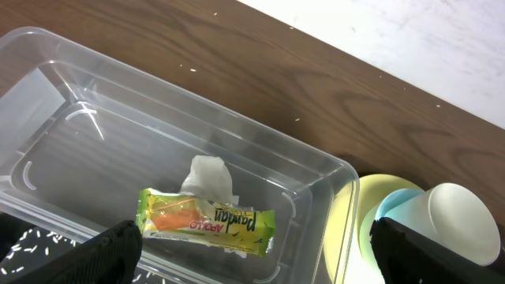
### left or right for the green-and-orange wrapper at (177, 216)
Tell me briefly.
Left, I think.

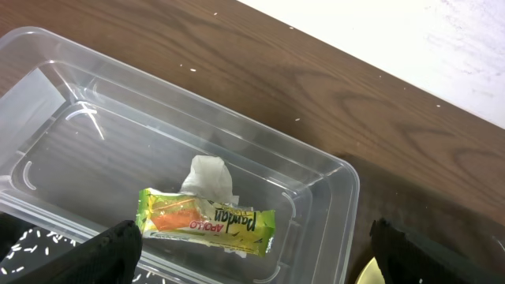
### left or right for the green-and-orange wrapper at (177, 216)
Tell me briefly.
Left, I think.

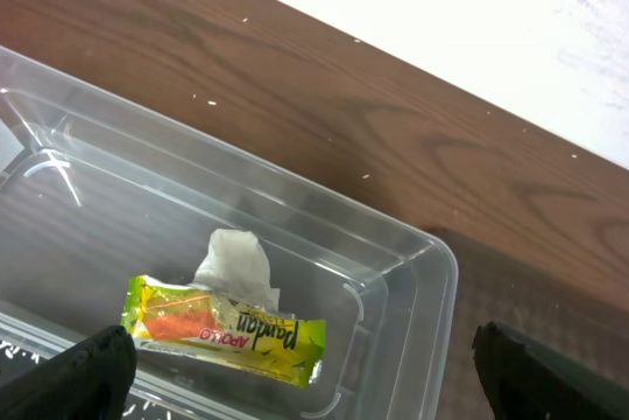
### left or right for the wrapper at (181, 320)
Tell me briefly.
Left, I think.

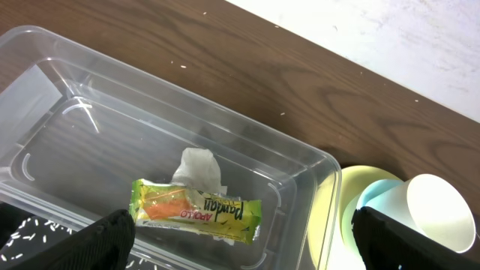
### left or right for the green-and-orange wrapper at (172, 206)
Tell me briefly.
Left, I think.

